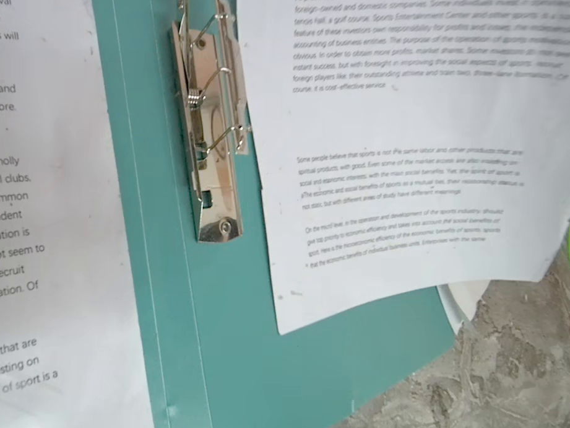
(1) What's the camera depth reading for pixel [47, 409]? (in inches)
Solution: Depth: 5.3 inches.
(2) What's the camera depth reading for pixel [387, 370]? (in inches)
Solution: Depth: 11.6 inches.
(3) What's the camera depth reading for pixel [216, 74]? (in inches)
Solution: Depth: 7.6 inches.
